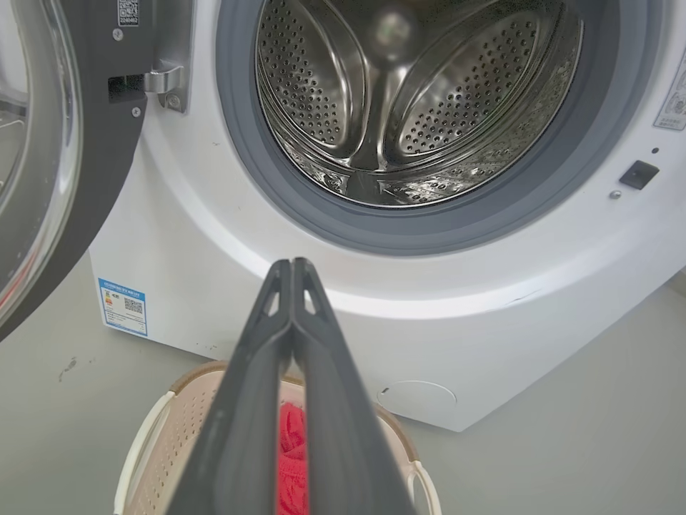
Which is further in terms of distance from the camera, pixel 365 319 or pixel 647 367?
pixel 647 367

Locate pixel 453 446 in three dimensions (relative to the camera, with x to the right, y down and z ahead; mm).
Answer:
(181, 313, 610)

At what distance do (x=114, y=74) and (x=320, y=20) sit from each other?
452 millimetres

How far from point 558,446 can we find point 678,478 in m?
0.27

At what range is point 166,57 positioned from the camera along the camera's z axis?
27.5 centimetres

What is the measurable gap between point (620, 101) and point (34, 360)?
0.75 meters

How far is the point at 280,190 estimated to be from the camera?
1.175 feet

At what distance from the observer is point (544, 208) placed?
1.140 ft

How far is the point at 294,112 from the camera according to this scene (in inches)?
26.43

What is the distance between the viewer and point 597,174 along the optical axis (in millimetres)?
325

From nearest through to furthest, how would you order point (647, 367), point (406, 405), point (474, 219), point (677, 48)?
point (677, 48) → point (474, 219) → point (406, 405) → point (647, 367)

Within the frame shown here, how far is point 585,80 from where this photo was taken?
31.3cm

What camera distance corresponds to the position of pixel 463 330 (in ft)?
1.43

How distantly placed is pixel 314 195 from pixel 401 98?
35.9 centimetres

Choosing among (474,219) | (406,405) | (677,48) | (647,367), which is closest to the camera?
(677,48)

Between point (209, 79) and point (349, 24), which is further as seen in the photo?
point (349, 24)

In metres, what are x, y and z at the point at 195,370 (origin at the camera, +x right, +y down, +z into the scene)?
(-0.171, 0.132, 0.394)

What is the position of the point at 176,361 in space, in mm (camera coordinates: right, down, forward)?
(-269, 169, 542)

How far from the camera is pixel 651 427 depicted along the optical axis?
79.5cm

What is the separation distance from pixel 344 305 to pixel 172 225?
220 millimetres

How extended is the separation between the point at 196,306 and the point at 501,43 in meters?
0.64

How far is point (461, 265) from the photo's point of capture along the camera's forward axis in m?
0.40

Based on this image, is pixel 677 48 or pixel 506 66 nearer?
pixel 677 48
